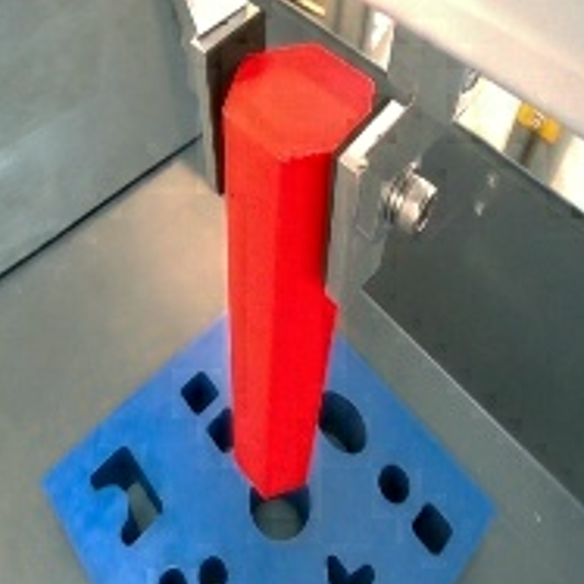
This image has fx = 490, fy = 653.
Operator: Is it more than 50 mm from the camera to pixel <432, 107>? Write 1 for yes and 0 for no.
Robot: 1
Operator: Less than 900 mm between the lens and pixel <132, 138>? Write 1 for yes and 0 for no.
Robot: 1
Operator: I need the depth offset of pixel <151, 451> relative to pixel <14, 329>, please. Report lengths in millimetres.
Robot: -100
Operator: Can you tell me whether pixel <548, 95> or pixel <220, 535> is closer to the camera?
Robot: pixel <548, 95>
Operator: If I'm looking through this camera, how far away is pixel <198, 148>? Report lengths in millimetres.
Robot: 590
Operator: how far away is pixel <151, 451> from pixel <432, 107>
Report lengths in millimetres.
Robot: 298
